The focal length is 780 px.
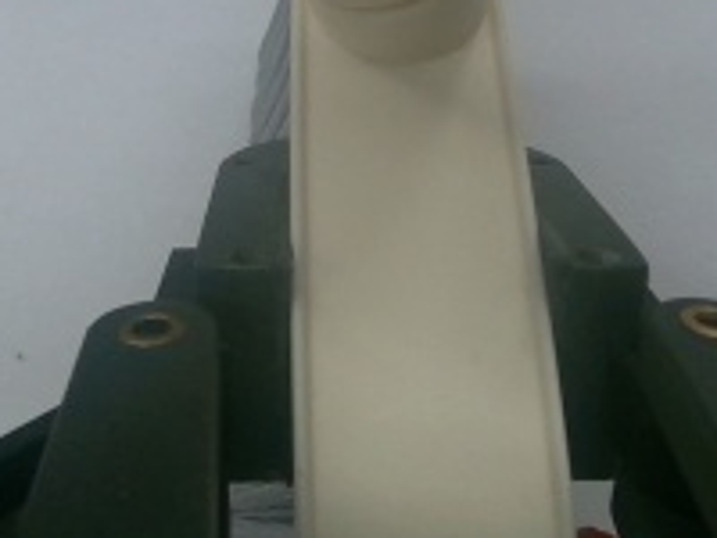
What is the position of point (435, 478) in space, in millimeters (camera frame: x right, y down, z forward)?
(7, 19, 74)

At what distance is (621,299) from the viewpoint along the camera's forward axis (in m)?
0.080

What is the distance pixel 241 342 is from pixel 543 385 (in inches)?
1.19

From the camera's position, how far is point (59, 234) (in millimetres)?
183

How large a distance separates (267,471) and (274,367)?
10 mm

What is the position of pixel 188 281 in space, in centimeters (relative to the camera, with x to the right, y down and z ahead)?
(-1.9, 0.1, 8.7)

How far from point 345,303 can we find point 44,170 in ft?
0.458

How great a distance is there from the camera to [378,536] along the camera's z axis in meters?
0.072

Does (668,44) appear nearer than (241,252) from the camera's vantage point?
No

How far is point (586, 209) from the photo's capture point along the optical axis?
89 mm

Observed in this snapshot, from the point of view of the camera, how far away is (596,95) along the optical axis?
0.177 meters

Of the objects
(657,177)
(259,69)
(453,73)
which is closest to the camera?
(453,73)

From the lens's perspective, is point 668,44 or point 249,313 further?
point 668,44

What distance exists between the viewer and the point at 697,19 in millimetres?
183

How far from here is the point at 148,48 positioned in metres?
0.207

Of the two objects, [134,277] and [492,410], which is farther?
[134,277]

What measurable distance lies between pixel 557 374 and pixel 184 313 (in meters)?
0.037

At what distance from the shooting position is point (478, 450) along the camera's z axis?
7.5 centimetres

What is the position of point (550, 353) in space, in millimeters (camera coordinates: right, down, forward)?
(19, 8, 79)

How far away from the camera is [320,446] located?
0.075 meters

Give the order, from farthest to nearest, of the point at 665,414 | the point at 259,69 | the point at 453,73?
1. the point at 259,69
2. the point at 453,73
3. the point at 665,414

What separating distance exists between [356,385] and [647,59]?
5.37 inches

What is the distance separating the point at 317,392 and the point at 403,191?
25 mm
